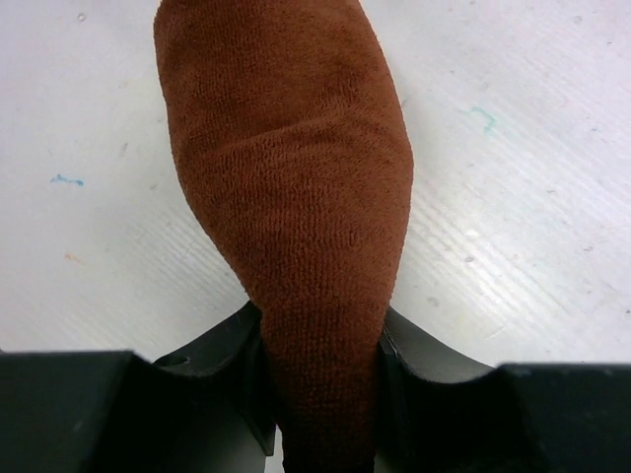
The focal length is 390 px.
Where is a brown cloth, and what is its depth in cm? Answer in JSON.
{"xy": [290, 143], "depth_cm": 11.6}
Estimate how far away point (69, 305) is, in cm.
18.1
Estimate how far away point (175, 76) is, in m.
0.128
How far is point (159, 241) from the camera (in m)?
0.180
